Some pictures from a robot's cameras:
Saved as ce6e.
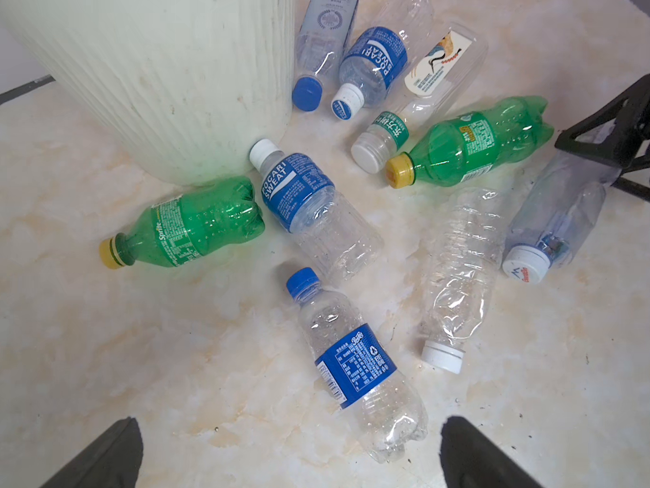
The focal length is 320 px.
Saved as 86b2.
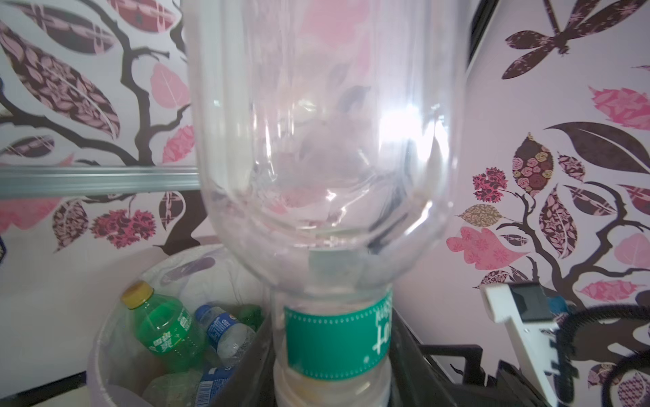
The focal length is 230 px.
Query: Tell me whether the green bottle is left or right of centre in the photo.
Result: Left.
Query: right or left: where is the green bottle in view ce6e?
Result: Right.
